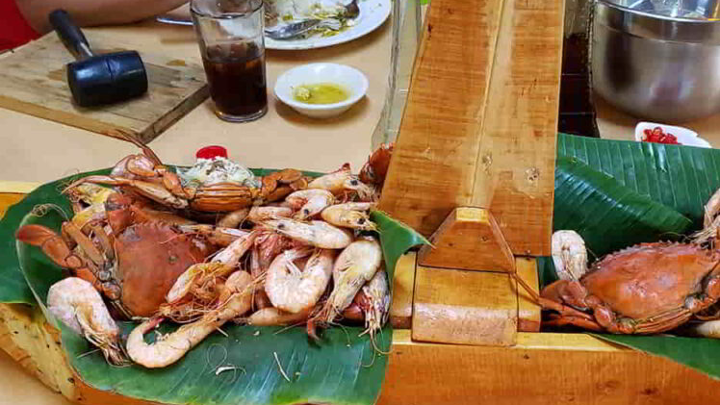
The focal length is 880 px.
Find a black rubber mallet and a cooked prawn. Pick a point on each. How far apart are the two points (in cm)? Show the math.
Black rubber mallet: at (98, 68), depth: about 104.7 cm
Cooked prawn: at (192, 330), depth: about 67.5 cm
Difference across the image: about 34.6 cm
Depth difference = 104.7 - 67.5 = 37.2 cm
Straight-line distance = sqrt(difference across the image^2 + depth difference^2) = sqrt(34.6^2 + 37.2^2) = 50.8 cm
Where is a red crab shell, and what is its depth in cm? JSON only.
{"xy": [649, 278], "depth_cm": 72.4}
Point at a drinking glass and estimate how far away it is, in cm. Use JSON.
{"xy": [232, 51], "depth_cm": 104.9}
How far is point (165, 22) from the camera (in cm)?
129.0
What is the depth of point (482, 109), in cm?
67.3
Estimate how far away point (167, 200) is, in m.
0.756
